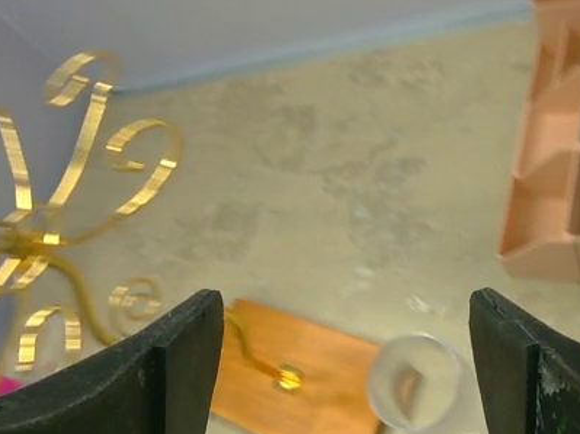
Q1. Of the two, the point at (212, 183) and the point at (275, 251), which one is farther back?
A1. Of the point at (212, 183) and the point at (275, 251), the one sitting further away is the point at (212, 183).

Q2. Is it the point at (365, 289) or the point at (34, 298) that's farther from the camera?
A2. Comparing how far the point at (365, 289) and the point at (34, 298) are from the camera, the farther is the point at (34, 298).

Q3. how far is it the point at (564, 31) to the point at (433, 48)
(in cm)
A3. The 3D distance between the point at (564, 31) and the point at (433, 48) comes to 18.8cm.

